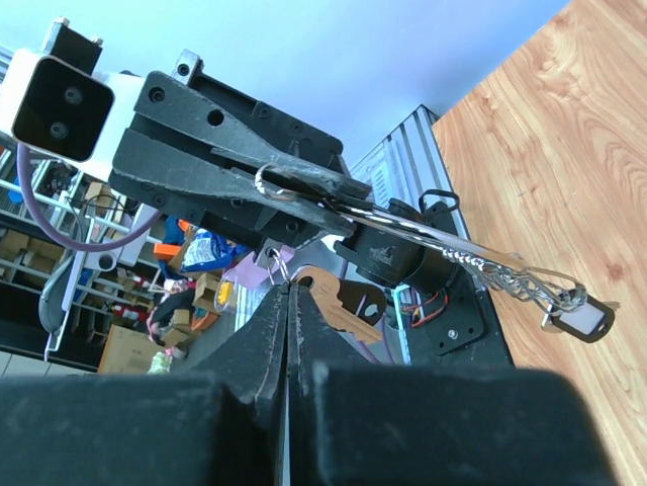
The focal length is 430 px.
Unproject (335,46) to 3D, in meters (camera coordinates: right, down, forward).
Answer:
(0.016, -0.291, 0.642)

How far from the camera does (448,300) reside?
52.1 centimetres

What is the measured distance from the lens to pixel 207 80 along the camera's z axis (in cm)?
22.0

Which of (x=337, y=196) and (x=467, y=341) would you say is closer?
(x=337, y=196)

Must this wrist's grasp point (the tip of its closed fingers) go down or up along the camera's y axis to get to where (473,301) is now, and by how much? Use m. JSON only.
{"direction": "down", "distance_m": 0.047}

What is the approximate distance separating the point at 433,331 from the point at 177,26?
0.542m

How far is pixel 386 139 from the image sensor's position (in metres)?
0.770

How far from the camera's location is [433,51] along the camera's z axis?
655 mm

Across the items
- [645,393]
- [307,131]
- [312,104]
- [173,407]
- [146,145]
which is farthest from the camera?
[312,104]

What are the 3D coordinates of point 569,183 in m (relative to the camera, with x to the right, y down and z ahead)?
(0.253, -0.061, 0.465)

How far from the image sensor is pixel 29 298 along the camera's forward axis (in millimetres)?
3911

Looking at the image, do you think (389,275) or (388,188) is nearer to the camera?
(389,275)

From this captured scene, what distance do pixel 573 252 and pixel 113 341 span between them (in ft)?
12.083

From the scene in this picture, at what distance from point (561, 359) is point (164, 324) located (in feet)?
10.573

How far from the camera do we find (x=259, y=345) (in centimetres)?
8.9

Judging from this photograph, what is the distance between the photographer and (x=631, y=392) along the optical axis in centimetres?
35.7

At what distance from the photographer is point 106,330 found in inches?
163.63

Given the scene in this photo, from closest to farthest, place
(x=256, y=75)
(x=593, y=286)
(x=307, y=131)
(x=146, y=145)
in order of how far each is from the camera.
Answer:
(x=146, y=145) < (x=307, y=131) < (x=593, y=286) < (x=256, y=75)

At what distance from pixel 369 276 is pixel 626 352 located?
0.225 metres

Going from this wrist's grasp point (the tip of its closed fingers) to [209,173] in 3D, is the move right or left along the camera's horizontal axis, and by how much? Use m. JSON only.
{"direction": "left", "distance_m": 0.031}

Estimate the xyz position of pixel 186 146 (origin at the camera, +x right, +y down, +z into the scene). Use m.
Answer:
(-0.063, -0.044, 0.193)

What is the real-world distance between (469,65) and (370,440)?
0.737 meters

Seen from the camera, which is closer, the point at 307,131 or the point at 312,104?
the point at 307,131

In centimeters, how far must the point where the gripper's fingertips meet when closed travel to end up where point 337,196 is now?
4.0

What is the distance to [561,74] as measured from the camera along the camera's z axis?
1.716ft

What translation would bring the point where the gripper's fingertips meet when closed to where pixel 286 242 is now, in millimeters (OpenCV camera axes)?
(-2, -17, 73)
